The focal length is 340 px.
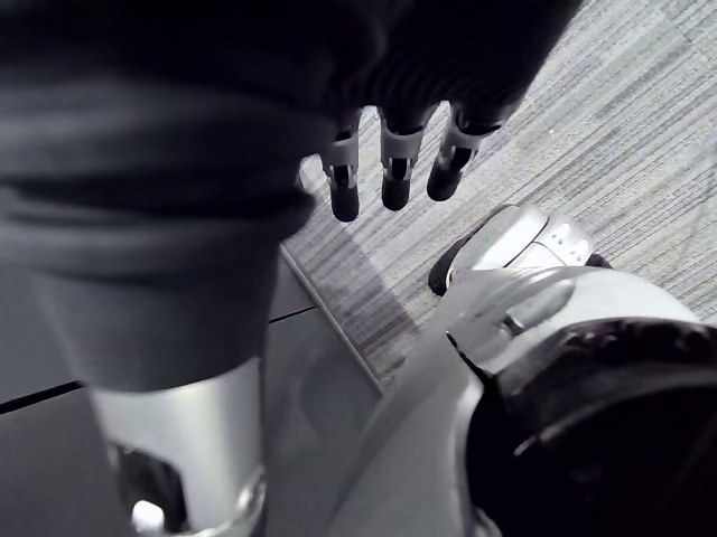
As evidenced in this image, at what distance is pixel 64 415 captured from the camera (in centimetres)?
18.5

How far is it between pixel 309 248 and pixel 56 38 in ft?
2.173

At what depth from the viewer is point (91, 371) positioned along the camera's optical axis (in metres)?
0.058

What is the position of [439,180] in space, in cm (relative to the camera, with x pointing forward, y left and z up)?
(22.1, -5.9, 6.6)

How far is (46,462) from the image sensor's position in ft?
0.547

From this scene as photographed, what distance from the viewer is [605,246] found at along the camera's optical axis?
1.586ft

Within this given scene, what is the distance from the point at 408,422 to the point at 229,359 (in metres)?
0.083

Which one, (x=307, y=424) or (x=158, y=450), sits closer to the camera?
(x=158, y=450)

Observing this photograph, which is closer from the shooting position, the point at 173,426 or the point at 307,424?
the point at 173,426

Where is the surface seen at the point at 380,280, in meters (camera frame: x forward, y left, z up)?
(0.635, -0.058, 0.002)

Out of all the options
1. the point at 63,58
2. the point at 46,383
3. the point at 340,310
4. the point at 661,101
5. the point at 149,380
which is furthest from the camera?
the point at 340,310

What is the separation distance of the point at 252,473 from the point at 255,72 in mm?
86

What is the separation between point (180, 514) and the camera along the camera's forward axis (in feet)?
0.234

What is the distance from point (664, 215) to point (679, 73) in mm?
184

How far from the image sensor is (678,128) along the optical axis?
0.435m

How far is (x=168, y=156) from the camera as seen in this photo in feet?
0.125

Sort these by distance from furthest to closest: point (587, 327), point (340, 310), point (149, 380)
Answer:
1. point (340, 310)
2. point (587, 327)
3. point (149, 380)

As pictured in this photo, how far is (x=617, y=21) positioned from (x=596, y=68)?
0.063m

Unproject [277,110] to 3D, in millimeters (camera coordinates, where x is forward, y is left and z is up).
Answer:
(42, 9, 21)

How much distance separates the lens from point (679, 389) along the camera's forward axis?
7.7 centimetres

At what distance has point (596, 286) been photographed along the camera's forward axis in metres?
0.141

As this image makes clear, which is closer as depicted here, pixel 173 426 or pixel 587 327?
pixel 173 426

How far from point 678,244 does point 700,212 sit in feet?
0.157
